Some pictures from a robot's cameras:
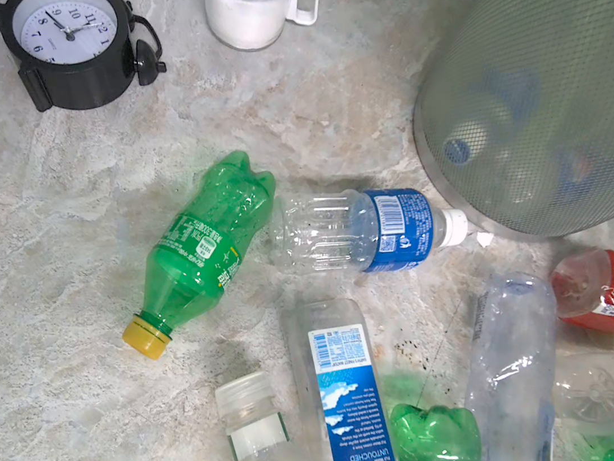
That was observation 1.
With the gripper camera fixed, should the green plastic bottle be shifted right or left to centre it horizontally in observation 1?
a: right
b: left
a
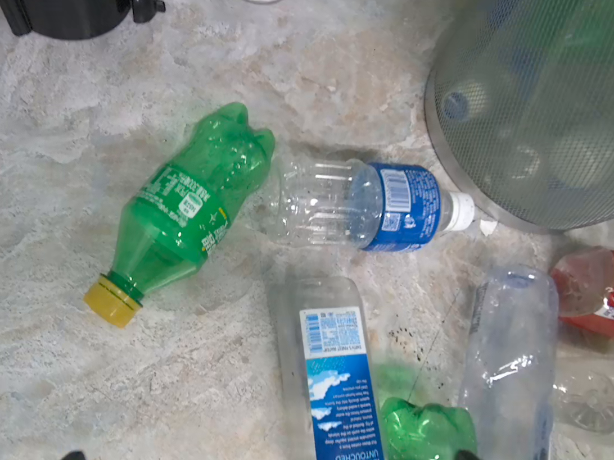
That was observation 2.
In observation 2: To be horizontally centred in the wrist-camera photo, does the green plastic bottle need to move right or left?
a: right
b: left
a
